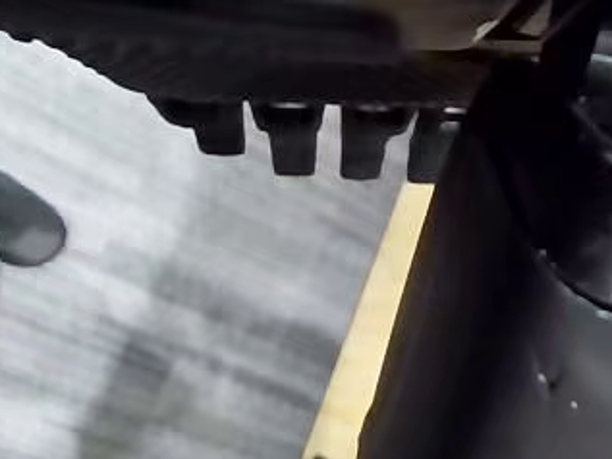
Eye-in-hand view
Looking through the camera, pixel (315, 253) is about 687 mm away.
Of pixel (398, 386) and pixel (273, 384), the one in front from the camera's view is pixel (398, 386).
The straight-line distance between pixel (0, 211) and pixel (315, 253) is 316 mm.
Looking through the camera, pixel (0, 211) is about 576 mm away.
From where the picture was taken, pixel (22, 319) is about 589 mm away.
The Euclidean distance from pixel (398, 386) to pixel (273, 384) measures 610 mm.
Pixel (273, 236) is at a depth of 673 mm.
